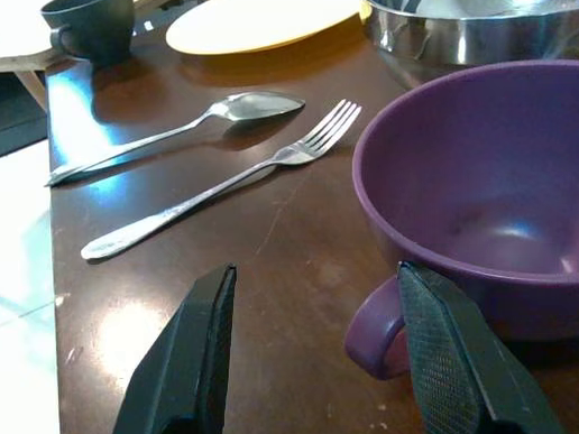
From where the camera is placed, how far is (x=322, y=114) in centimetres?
30.4

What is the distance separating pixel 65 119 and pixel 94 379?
30.5 cm

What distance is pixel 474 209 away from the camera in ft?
0.64

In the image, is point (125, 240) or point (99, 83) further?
point (99, 83)

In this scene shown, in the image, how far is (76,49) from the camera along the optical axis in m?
0.48

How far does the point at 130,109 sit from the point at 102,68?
0.14 metres

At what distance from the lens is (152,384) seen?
70mm

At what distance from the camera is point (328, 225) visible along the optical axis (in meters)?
0.23

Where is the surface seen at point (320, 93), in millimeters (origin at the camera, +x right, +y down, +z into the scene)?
(22, -89, 329)

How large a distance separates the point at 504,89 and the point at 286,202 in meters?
0.12

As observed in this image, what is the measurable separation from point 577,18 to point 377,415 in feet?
0.58

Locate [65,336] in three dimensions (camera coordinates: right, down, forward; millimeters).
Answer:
(-104, 56, 204)

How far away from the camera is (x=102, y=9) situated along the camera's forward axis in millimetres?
461

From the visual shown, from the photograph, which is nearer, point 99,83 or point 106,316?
point 106,316

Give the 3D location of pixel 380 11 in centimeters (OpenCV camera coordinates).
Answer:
(4.8, -10.8, 24.1)

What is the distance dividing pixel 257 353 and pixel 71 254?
0.448 ft

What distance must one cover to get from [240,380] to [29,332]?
3.946ft

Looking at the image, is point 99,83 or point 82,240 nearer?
point 82,240

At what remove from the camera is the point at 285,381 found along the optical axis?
16.8 cm

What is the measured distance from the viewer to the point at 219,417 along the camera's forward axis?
0.265 feet

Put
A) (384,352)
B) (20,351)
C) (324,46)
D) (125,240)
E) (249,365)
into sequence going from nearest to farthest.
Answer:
(384,352), (249,365), (125,240), (324,46), (20,351)

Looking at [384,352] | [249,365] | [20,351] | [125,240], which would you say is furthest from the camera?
[20,351]

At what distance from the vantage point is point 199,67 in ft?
1.42
